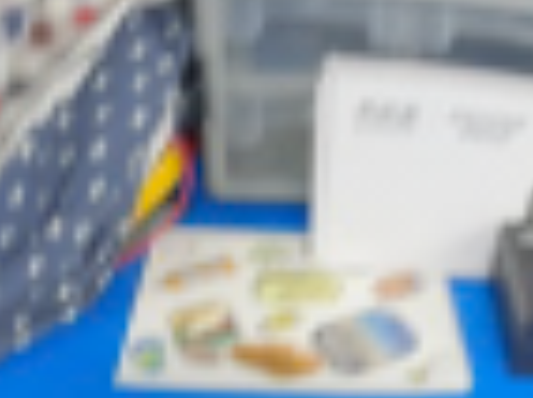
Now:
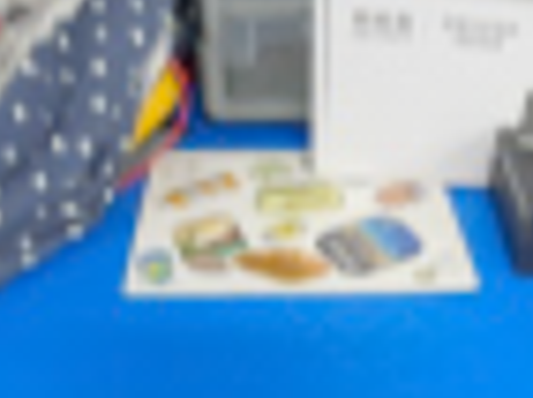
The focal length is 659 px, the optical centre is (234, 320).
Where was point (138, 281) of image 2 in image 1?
[130, 370]
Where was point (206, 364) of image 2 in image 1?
out of view
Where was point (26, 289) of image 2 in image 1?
[18, 370]
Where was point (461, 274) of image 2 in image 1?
[454, 375]
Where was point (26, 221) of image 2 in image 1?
[20, 303]
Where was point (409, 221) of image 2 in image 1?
[406, 315]
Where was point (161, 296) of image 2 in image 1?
[152, 386]
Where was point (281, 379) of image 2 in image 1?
out of view
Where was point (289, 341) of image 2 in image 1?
out of view
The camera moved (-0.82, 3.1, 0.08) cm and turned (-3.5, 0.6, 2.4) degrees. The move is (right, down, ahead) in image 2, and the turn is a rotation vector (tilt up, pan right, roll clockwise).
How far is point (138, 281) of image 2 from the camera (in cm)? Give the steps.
Match in image 1: (130, 370)
Lens distortion: small
Without the rotation = (130, 370) rotated by (3.5, -0.6, -2.4) degrees = (125, 334)
Disparity in y = 334 - 281 = 53 px
Pixels from centre = 334 - 320 = 14 px
Depth = (focal length × move down - pixels from centre × move ahead) / disparity = (659 × 3.1 - 14 × 0.08) / 53 = (2042.9 - 1.12) / 53 = 2041.78 / 53 = 38.5 cm
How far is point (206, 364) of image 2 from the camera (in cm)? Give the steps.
Match in image 1: out of view, so can't triangulate
Depth ≈ 34.5 cm
